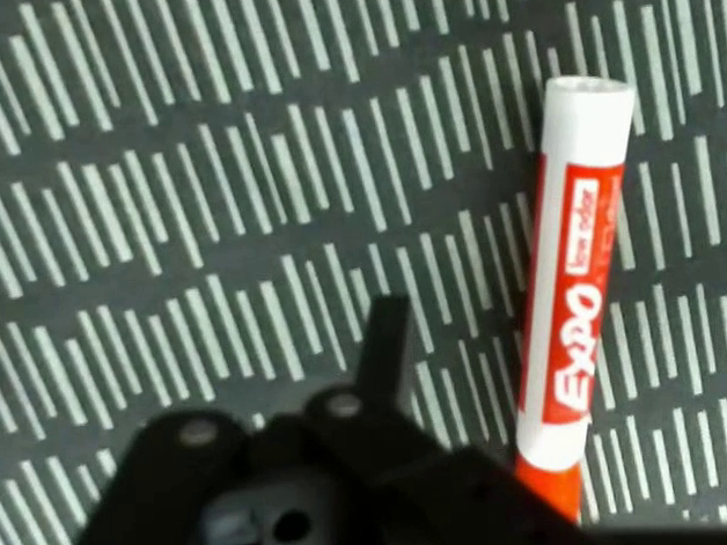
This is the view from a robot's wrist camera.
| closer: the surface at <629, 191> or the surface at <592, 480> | surface at <629, 191> |
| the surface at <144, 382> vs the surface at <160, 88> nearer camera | surface at <160, 88> |
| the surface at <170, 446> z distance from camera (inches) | 4.4 |
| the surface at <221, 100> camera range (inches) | 7.3 |
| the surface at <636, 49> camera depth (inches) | 7.0 |
